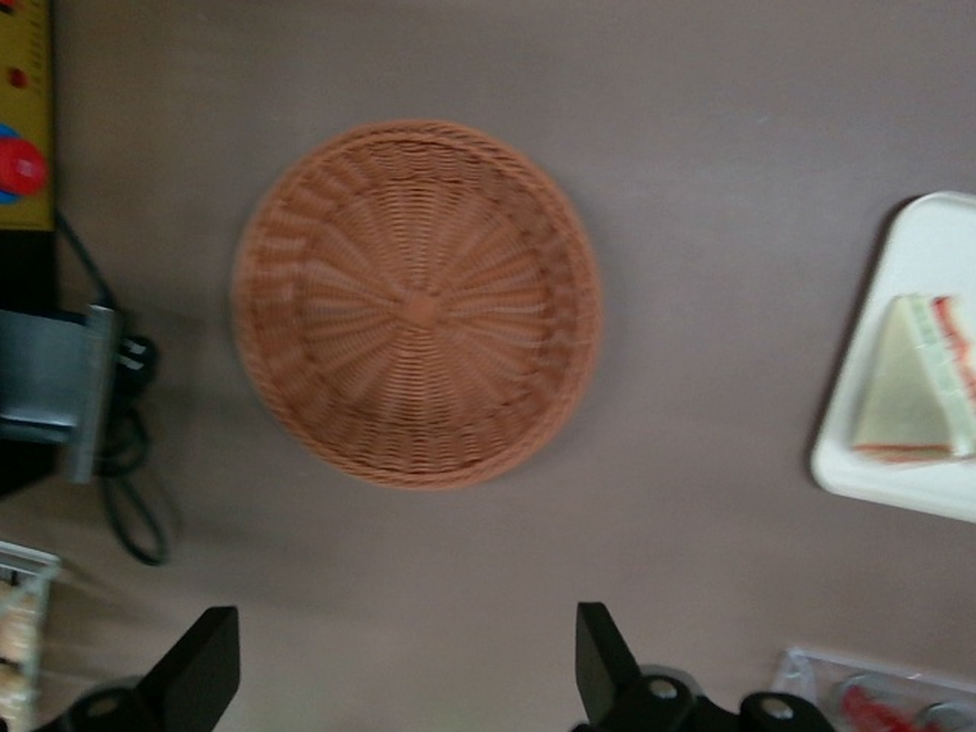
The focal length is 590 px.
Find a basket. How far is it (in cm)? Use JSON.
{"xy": [418, 321], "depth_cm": 51.0}
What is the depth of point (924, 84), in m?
0.463
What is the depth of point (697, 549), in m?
0.561
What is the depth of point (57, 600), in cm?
61.1
